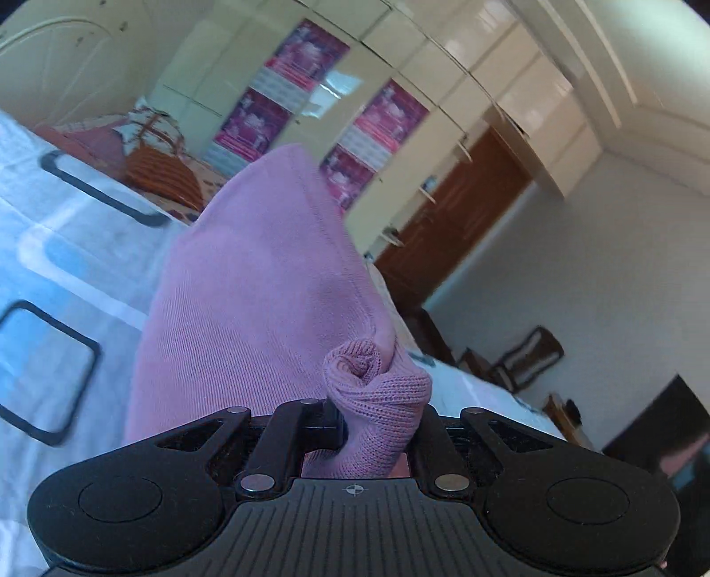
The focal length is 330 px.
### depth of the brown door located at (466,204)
310 cm

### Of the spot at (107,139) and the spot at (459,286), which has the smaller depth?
The spot at (107,139)

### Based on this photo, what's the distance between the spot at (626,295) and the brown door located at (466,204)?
178 cm

